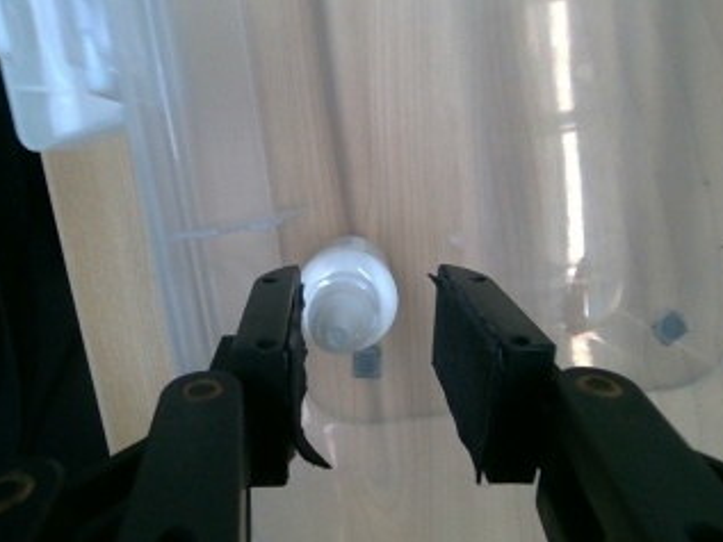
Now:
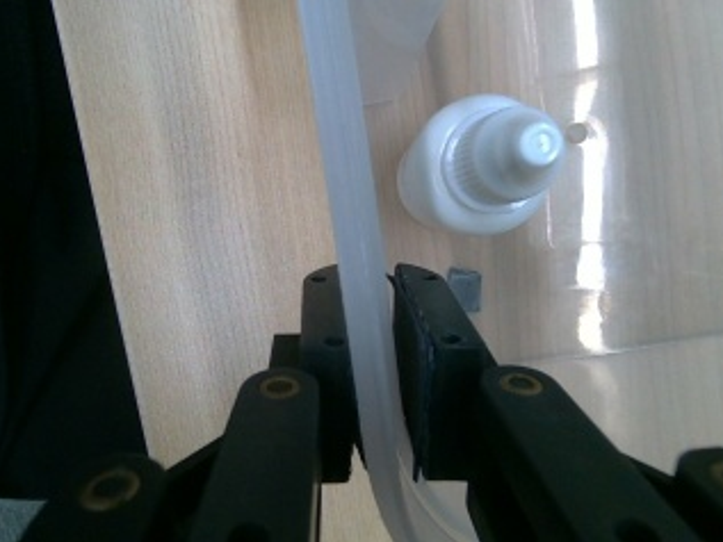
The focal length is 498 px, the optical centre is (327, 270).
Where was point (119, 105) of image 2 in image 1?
[89, 204]
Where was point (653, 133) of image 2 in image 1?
[520, 238]
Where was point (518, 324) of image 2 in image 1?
[412, 386]
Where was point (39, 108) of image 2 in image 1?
[28, 190]
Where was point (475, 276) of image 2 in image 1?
[375, 351]
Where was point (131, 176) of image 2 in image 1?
[99, 260]
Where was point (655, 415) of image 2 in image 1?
hidden
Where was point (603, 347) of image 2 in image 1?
hidden
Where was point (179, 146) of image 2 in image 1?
[137, 238]
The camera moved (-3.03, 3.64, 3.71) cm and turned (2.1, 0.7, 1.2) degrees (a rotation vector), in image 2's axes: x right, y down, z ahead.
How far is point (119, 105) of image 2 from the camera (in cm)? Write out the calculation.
Same point in image 1: (89, 204)
Lens distortion: small
Without the rotation = (89, 204) rotated by (-2.1, -0.7, -1.2) degrees = (81, 227)
Shift in y = 227 - 105 = 122 px
Pixels from centre = 227 - 270 = -43 px
Depth = (focal length · move down - pixels from centre · move ahead) / shift = (498 · 3.64 - (-43) · 3.71) / 122 = (1812.72 - (-159.53)) / 122 = 1972.25 / 122 = 16.2 cm
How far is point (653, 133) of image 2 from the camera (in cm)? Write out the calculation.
Same point in image 1: (520, 238)
Lens distortion: small
Without the rotation = (520, 238) rotated by (-2.1, -0.7, -1.2) degrees = (512, 252)
Shift in x = 512 - 653 = -141 px
Pixels from centre = 512 - 327 = 185 px
Depth = (focal length · move right - pixels from centre · move ahead) / shift = (498 · (-3.03) - 185 · 3.71) / (-141) = (-1508.94 - 686.35) / (-141) = -2195.29 / (-141) = 15.6 cm
